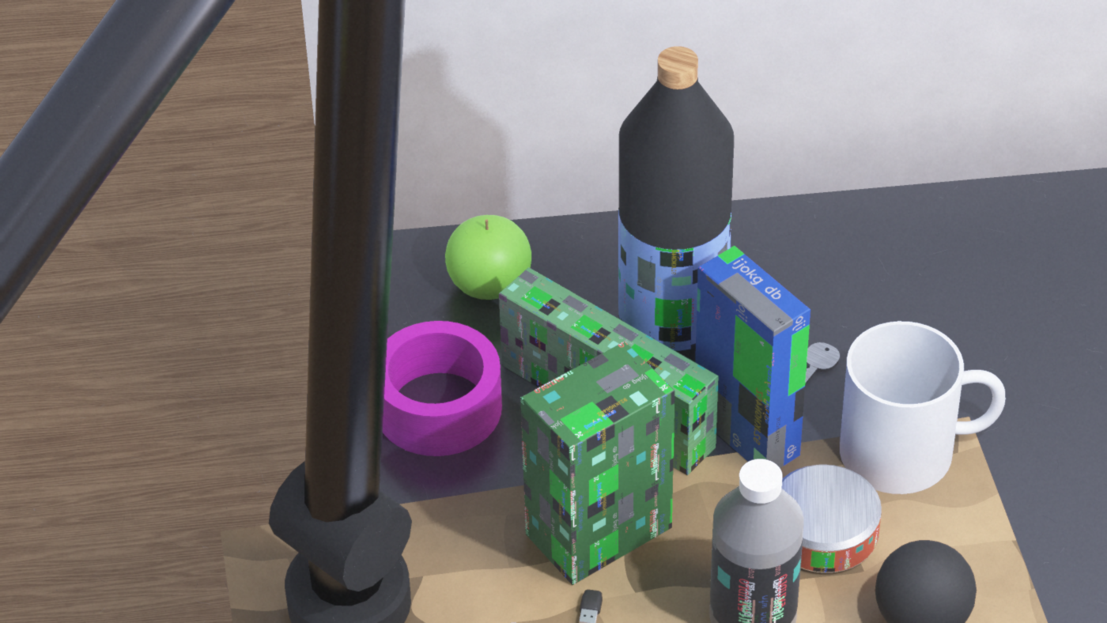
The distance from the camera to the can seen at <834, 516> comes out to 2.16 meters.
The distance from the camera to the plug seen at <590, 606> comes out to 2.14 meters.
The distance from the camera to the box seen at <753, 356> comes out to 2.15 meters.
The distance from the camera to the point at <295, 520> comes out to 2.06 meters.
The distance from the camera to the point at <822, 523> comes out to 2.15 meters.
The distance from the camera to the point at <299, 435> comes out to 3.10 meters.
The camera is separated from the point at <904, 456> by 2.18 meters.
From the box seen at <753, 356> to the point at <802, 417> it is 0.09 meters.
